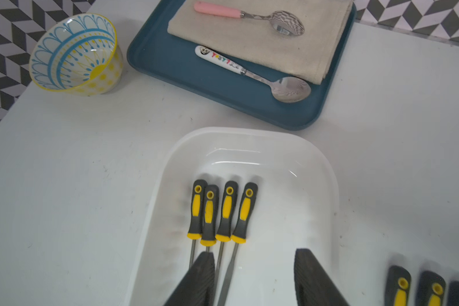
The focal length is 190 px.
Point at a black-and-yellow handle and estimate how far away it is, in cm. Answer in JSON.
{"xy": [249, 191], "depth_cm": 22.5}
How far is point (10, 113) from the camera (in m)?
0.33
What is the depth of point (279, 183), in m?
0.24
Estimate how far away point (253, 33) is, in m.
0.29
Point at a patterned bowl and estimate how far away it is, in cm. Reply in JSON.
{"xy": [76, 64], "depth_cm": 32.6}
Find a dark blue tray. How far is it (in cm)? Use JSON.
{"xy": [161, 55], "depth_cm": 31.6}
